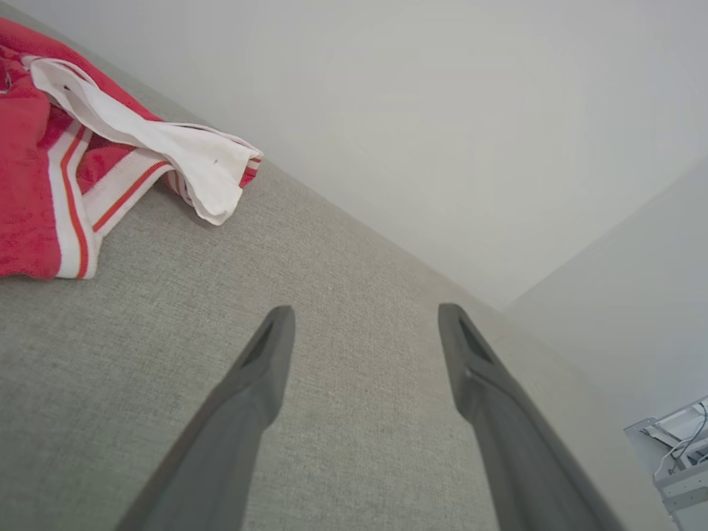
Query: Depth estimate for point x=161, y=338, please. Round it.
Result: Around 7 inches.
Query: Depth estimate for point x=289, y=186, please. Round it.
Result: Around 14 inches.
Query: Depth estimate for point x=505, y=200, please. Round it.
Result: Around 24 inches.
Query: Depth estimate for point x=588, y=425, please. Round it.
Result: Around 16 inches.
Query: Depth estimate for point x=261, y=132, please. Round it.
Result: Around 21 inches.
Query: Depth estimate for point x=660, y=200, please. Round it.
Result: Around 24 inches.
